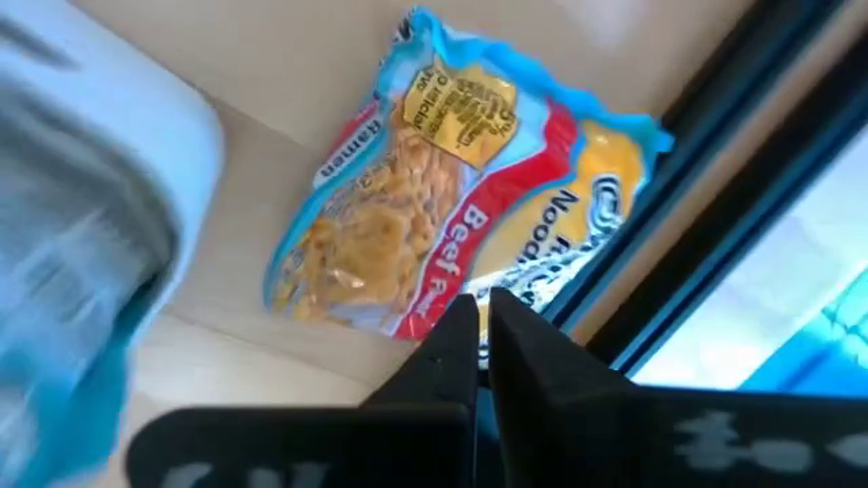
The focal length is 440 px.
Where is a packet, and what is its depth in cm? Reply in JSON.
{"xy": [480, 178], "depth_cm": 14.9}
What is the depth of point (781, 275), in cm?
20.6
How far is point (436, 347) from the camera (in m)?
0.076
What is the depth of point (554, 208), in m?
0.159
